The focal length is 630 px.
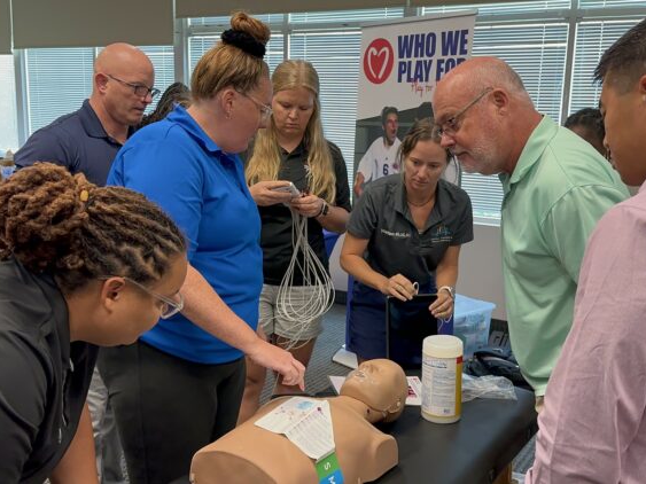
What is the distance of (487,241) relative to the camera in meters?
4.29

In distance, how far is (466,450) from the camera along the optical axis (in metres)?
1.39

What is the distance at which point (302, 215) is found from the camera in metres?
2.23

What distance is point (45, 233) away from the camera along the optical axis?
894mm

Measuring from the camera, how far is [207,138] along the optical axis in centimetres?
146

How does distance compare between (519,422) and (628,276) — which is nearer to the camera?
(628,276)

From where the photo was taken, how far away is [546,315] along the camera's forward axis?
1347 millimetres

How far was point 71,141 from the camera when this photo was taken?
2.20 m

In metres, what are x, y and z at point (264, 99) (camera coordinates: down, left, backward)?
(-0.34, 0.14, -1.53)

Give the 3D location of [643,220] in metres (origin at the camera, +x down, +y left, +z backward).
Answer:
(-0.03, -0.40, -0.77)

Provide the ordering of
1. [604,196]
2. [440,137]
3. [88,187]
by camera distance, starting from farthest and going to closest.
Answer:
1. [440,137]
2. [604,196]
3. [88,187]

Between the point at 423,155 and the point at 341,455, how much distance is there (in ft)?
4.16

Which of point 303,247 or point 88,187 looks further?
point 303,247

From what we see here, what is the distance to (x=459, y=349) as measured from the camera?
1453mm

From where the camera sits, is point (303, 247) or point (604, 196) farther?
point (303, 247)

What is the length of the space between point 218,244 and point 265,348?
27 cm

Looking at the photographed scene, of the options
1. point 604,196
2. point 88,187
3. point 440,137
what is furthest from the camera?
point 440,137

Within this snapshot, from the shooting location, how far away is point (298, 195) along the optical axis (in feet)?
7.14

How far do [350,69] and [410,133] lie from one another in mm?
2630

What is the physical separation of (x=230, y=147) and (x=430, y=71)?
6.79 ft

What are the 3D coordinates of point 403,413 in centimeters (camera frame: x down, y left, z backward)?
(43, -20, -157)

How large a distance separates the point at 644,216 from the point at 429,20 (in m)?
2.76

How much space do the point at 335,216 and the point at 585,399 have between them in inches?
62.6
